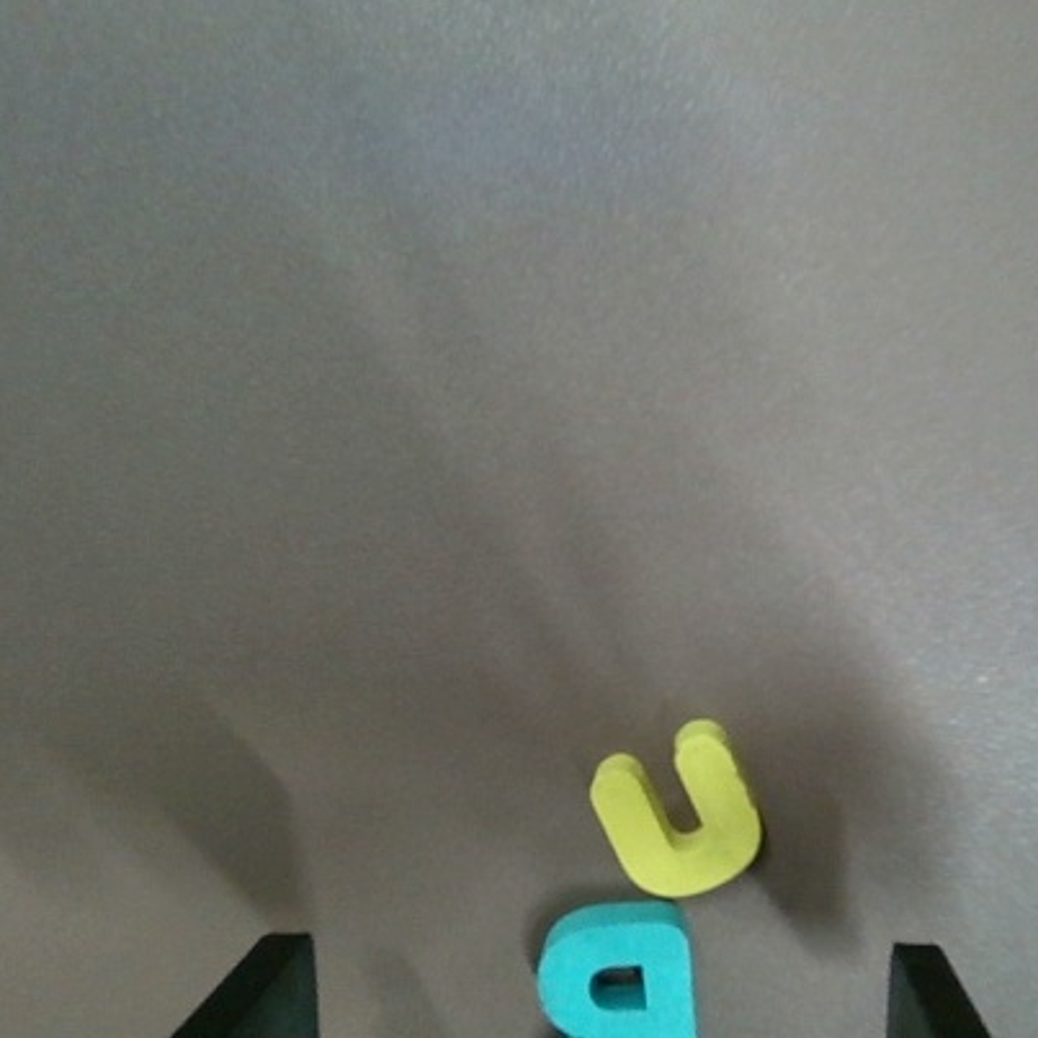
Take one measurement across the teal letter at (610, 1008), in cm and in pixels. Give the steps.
Physical span ≈ 2.4 cm
Edges: (544, 1013), (693, 1003)
Span in pixels = sqrt((693 - 544)^2 + (1013 - 1003)^2) = 149 px
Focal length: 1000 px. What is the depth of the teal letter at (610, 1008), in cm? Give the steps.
Depth = focal length * physical span / span in pixels = 1000 * 2.4 / 149 = 16.1 cm
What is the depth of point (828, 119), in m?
0.143
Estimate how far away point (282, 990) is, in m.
0.137
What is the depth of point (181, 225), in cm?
14.9
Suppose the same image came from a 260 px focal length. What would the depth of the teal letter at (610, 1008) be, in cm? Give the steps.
Depth = focal length * physical span / span in pixels = 260 * 2.4 / 149 = 4.2 cm
